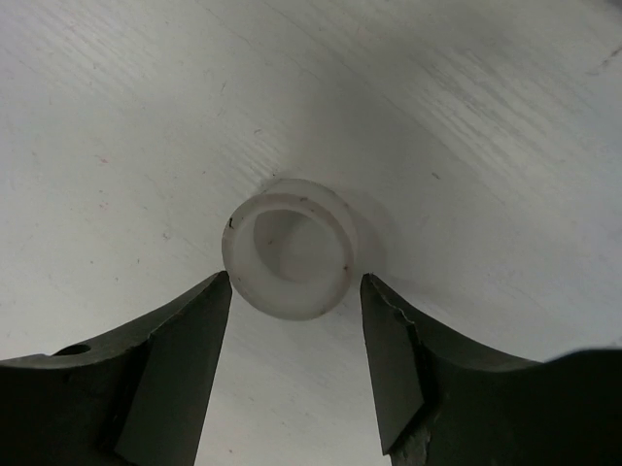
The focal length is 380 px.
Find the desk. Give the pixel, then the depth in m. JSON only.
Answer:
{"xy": [117, 116], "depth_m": 0.148}

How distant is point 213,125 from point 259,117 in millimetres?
19

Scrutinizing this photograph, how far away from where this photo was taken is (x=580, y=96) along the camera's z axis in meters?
0.116

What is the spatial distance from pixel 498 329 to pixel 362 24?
12.4cm

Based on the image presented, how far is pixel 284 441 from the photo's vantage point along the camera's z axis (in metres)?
0.204

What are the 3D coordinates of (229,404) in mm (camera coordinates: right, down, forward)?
(-43, 88, 201)

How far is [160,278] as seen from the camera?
0.176 metres

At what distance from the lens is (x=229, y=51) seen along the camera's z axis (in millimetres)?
130

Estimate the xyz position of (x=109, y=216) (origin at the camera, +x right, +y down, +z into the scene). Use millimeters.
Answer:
(-90, -10, 168)

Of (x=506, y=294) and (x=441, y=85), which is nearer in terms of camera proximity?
(x=441, y=85)

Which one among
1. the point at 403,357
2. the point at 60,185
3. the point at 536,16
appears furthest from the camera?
the point at 60,185

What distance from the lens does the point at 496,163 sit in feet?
0.420

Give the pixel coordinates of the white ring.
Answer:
(289, 248)

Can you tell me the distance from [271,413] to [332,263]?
0.315ft

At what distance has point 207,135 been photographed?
0.144 metres

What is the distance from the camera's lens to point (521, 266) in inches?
5.53

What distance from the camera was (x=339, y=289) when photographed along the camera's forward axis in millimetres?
140

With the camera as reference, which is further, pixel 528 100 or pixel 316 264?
pixel 316 264

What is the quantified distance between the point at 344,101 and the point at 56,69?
0.112 m
